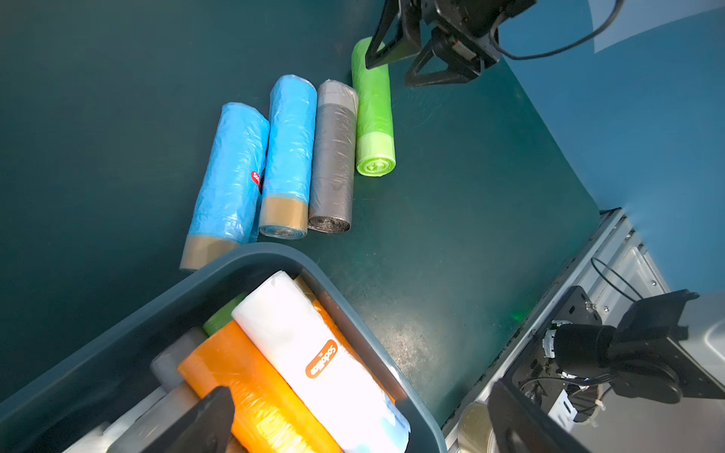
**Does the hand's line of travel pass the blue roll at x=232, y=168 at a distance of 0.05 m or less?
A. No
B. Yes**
A. No

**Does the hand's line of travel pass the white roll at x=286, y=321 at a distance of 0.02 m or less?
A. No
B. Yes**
A. No

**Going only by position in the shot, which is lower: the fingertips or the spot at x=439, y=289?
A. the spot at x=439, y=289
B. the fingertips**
B. the fingertips

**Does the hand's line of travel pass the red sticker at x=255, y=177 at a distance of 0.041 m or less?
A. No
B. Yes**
A. No

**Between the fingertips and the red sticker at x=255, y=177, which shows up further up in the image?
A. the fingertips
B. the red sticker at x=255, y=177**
B. the red sticker at x=255, y=177

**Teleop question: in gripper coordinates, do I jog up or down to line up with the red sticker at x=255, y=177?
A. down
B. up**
B. up

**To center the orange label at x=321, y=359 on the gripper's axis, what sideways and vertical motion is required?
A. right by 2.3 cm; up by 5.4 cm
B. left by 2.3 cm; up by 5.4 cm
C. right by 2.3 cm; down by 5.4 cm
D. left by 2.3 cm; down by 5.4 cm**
D. left by 2.3 cm; down by 5.4 cm

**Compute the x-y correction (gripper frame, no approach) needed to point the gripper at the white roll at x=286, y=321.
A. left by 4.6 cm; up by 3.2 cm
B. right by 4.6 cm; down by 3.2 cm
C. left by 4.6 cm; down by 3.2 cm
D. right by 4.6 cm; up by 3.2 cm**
C. left by 4.6 cm; down by 3.2 cm

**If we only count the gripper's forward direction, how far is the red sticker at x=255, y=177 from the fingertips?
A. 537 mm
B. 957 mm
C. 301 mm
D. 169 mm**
D. 169 mm

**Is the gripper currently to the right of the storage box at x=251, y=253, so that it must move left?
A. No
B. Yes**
B. Yes

